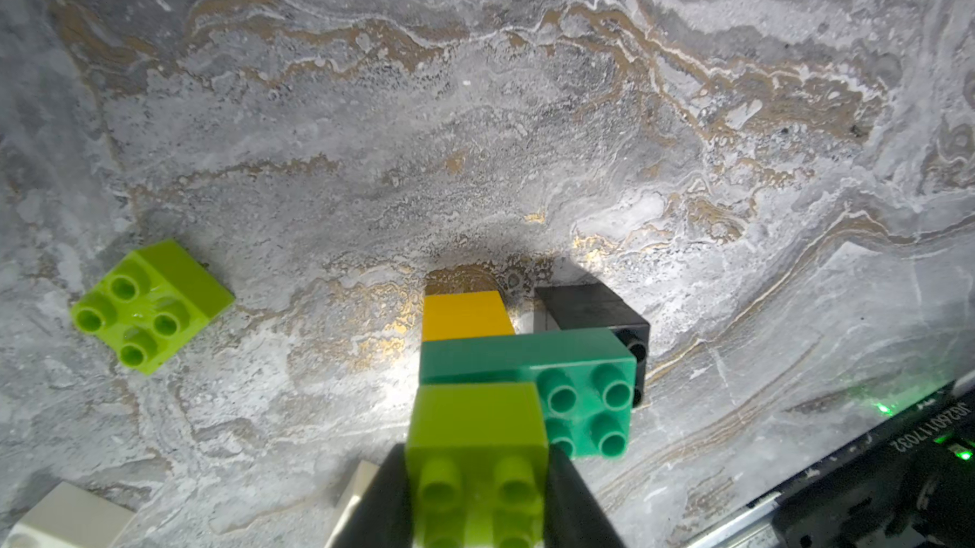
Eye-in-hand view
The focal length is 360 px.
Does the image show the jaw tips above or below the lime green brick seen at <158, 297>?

below

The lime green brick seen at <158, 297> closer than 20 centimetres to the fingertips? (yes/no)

yes

